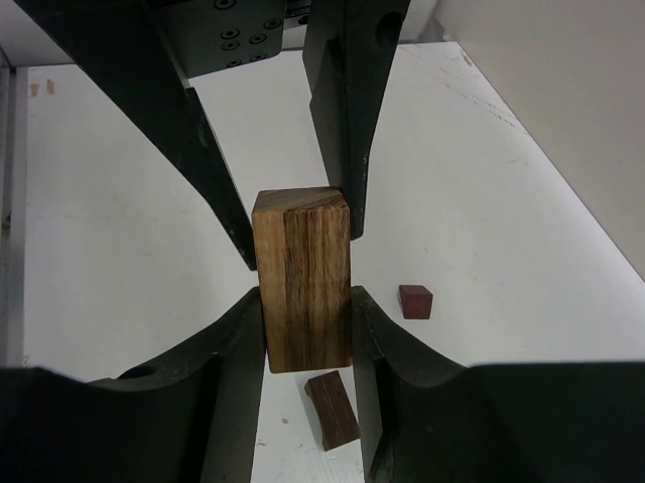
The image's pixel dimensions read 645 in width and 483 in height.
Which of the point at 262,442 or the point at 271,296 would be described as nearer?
the point at 271,296

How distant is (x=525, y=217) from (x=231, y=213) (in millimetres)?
500

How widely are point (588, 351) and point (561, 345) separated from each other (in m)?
0.031

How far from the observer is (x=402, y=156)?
558mm

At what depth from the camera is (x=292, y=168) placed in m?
0.514

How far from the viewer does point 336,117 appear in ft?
0.420

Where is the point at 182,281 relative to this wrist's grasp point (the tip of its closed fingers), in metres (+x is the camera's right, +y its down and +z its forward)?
(-0.141, 0.019, 0.261)

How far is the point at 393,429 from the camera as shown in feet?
0.184

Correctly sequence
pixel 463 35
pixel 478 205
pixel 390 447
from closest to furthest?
pixel 390 447 < pixel 478 205 < pixel 463 35

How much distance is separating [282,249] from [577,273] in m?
0.497

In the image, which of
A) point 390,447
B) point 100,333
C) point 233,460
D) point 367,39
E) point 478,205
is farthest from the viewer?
point 478,205

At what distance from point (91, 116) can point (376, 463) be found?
0.569 metres

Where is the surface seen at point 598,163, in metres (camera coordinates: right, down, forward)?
(0.368, -0.109, 0.530)

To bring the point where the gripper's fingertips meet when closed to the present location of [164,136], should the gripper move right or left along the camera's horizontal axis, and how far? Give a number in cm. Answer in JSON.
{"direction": "left", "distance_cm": 3.9}

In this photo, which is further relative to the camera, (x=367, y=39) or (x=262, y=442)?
(x=262, y=442)

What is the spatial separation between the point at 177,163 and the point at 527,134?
0.645 meters

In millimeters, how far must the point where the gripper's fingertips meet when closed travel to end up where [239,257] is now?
299

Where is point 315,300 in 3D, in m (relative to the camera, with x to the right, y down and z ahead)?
(-0.003, 0.019, 0.138)

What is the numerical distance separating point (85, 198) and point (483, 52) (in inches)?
25.84

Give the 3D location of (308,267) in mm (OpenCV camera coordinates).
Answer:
(-5, 8, 134)

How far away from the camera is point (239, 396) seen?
0.094 metres

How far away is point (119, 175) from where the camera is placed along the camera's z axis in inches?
18.37

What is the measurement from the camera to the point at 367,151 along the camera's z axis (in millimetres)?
135

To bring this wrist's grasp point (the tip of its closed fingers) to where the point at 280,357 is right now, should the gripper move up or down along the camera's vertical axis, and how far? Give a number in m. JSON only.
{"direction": "down", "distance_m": 0.022}

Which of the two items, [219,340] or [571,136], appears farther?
[571,136]

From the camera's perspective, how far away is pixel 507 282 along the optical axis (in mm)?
474

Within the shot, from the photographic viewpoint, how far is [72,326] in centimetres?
36.9
